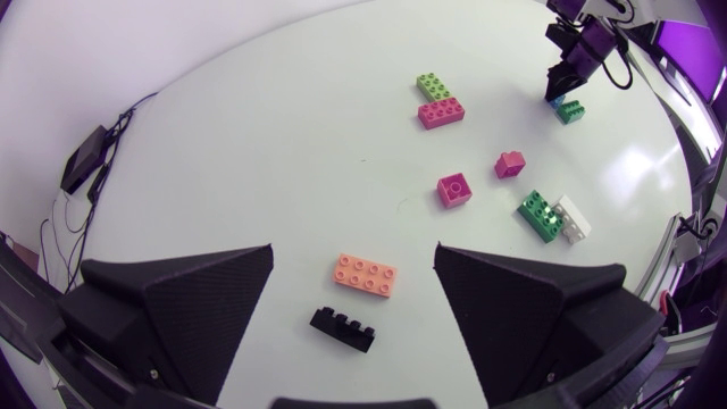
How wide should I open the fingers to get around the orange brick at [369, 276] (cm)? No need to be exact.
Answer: 3cm
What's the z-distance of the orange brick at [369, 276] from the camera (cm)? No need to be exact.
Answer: 25cm
